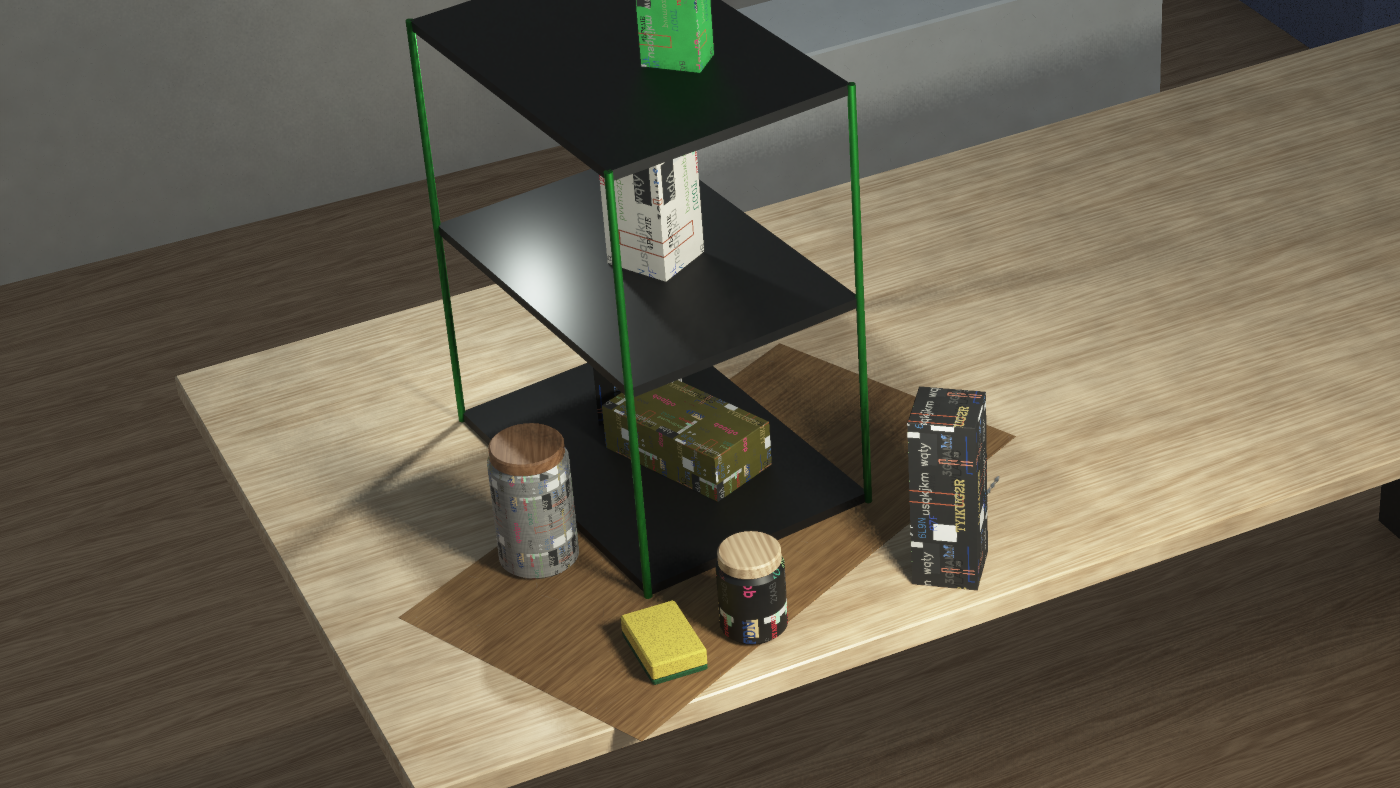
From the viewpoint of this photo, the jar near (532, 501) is 2.99 m away.
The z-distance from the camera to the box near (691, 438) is 3.13 m.
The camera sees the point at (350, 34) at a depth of 5.31 m.
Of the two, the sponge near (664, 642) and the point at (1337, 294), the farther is the point at (1337, 294).
